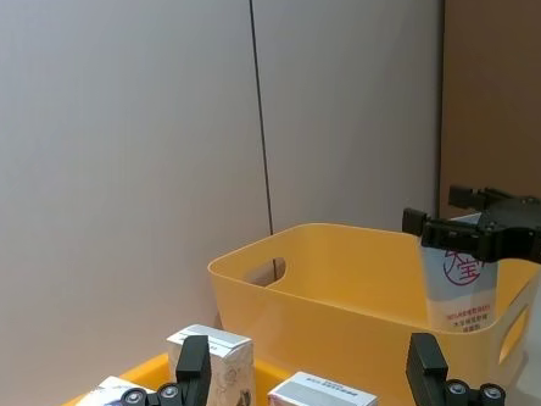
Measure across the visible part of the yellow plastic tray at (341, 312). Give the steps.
Actual size ≈ 31.6 cm
Edges: (212, 281), (523, 354)
Size in pixels = √((523 − 212)² + (354 − 281)²) = 319 px
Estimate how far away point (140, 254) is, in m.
0.47
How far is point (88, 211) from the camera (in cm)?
41.8
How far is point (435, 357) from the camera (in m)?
0.17
